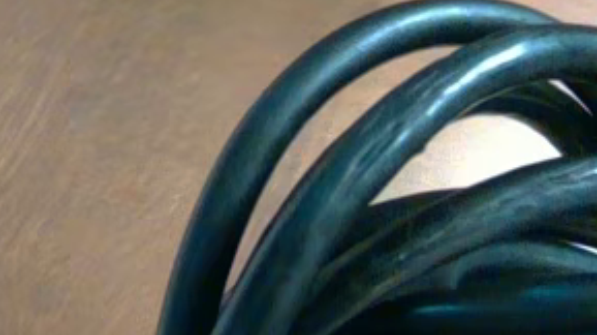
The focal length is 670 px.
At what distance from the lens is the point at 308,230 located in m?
0.075

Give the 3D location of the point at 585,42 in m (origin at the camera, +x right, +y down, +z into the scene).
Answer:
(0.036, -0.016, 0.092)

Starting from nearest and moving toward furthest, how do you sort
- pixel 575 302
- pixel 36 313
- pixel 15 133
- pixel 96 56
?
pixel 575 302 < pixel 36 313 < pixel 15 133 < pixel 96 56

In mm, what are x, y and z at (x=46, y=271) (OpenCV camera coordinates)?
(-149, 62, 379)

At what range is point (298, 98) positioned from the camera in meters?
0.084

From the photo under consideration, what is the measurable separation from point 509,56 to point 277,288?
0.130ft

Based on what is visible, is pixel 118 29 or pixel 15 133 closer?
pixel 15 133

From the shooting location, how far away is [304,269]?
74mm

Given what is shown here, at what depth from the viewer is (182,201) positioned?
405 mm

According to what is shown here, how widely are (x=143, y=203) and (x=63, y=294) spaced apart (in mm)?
72

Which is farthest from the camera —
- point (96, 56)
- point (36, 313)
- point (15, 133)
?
point (96, 56)

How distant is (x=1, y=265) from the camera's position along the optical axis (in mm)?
377

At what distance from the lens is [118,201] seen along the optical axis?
40.1cm

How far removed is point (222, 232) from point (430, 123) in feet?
0.091

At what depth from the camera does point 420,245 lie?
0.269 ft

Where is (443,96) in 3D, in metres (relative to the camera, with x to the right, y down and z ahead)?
(0.016, -0.008, 0.082)

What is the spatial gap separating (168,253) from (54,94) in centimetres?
13.4

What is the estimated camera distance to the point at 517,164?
0.436m

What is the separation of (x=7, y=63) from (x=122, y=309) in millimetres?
189

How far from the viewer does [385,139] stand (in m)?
0.079

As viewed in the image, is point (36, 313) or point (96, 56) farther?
point (96, 56)

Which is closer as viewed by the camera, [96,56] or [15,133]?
[15,133]

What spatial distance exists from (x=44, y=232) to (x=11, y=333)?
2.47 inches
